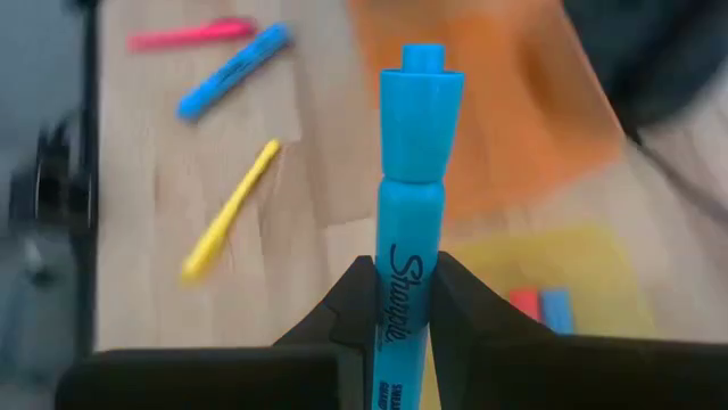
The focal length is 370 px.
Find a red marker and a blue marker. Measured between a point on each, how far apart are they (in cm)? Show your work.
Red marker: at (225, 29), depth: about 34.5 cm
Blue marker: at (271, 40), depth: about 32.4 cm
Difference in the image plane: about 5.2 cm
Depth difference = 34.5 - 32.4 = 2.1 cm
Straight-line distance = sqrt(difference in the image plane^2 + depth difference^2) = sqrt(5.2^2 + 2.1^2) = 5.6 cm
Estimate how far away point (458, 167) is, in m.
0.282
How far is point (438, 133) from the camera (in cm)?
8.0
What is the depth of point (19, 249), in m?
0.323
